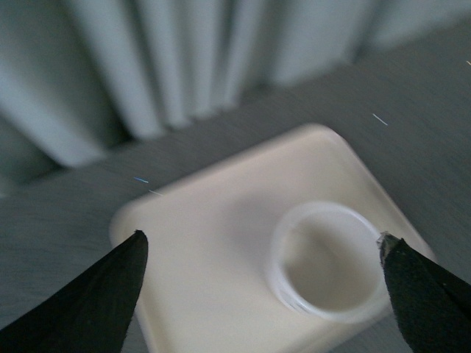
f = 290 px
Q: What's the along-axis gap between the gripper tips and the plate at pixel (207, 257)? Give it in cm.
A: 17.1
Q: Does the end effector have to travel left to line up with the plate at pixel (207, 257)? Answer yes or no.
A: yes
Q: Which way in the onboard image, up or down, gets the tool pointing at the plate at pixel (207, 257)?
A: down
